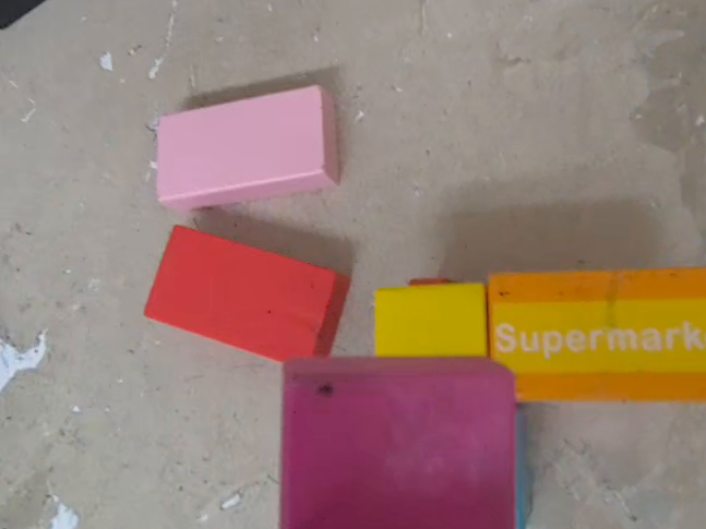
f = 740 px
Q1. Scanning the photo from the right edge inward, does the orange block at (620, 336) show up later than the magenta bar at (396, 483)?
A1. No

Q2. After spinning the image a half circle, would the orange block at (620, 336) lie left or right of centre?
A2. Left

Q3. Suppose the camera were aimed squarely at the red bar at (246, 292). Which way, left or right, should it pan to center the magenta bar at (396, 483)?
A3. Right

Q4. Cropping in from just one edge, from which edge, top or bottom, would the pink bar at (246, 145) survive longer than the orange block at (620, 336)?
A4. Bottom

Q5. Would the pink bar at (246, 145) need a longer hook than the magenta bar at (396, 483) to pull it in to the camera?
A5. Yes

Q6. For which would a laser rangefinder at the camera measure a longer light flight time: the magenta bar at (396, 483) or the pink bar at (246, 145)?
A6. The pink bar

